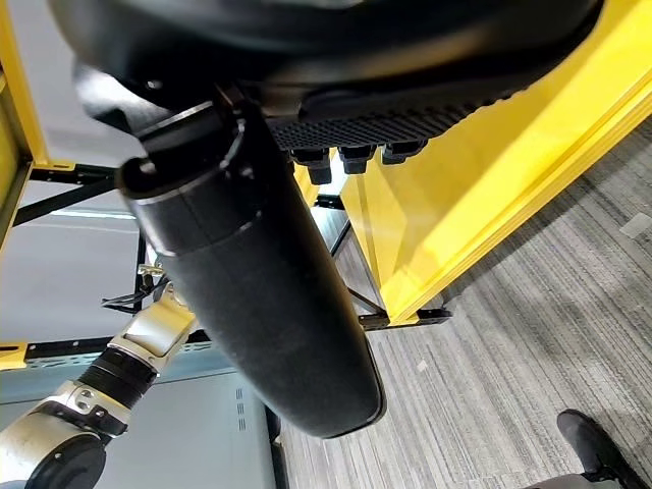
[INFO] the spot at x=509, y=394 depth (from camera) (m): 0.686
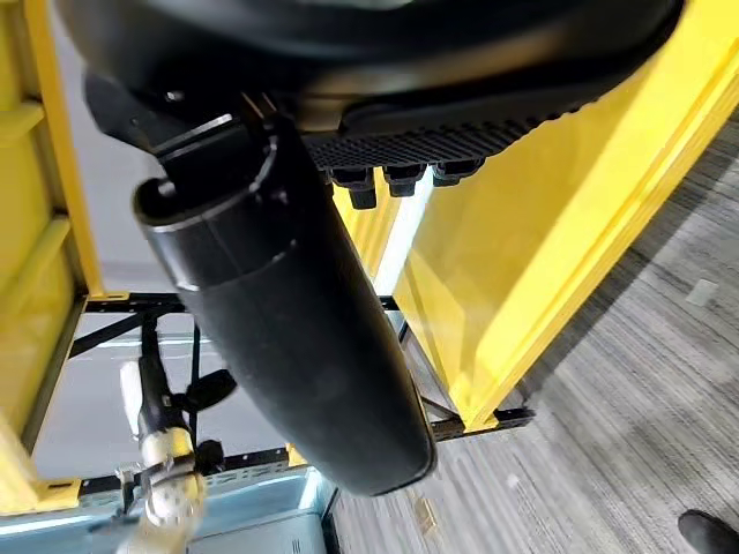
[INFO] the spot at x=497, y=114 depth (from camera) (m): 0.064
